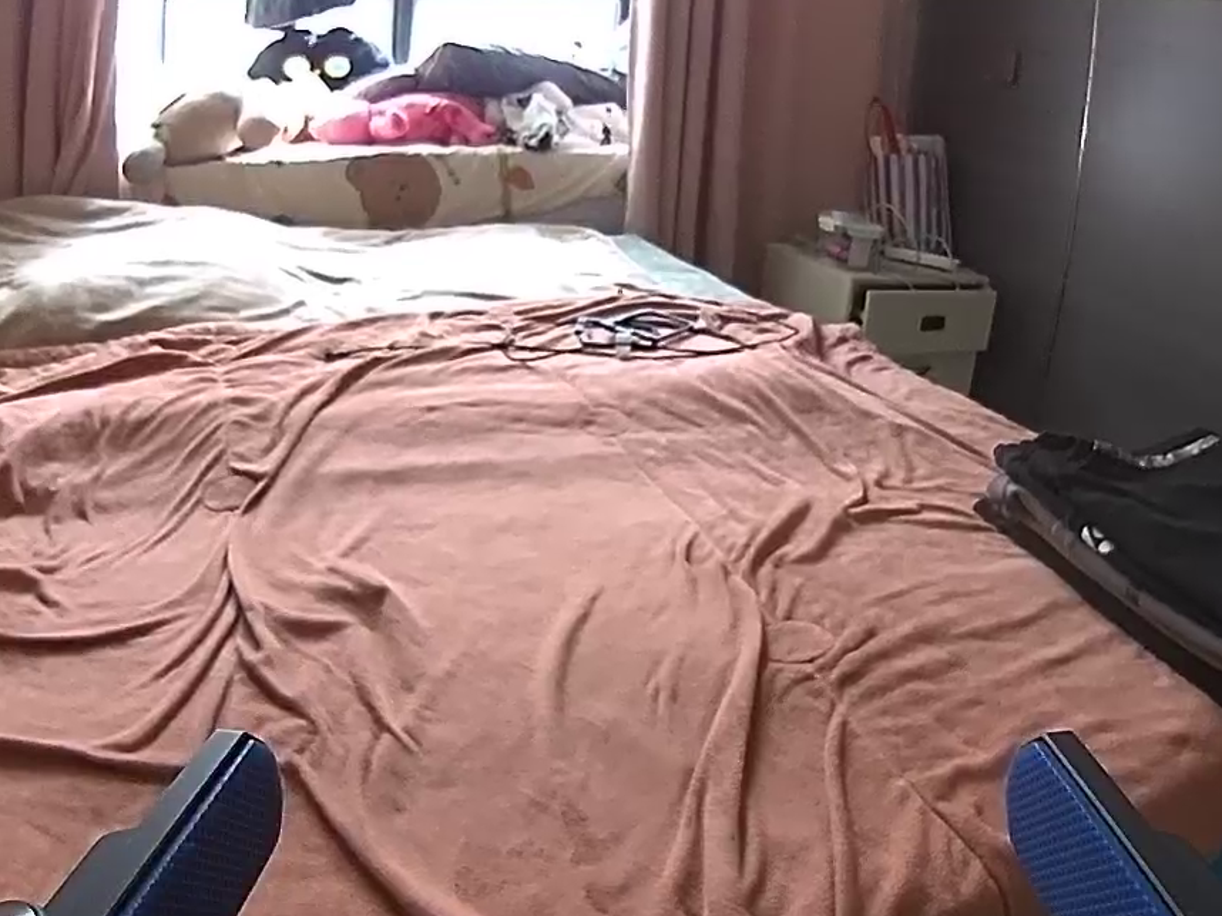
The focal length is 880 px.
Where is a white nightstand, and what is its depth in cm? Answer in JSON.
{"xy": [933, 322], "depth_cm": 178.2}
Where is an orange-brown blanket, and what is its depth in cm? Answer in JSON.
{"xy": [625, 670], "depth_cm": 51.2}
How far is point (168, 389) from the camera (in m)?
0.833
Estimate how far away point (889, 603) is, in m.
0.591
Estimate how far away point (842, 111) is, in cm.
192.3
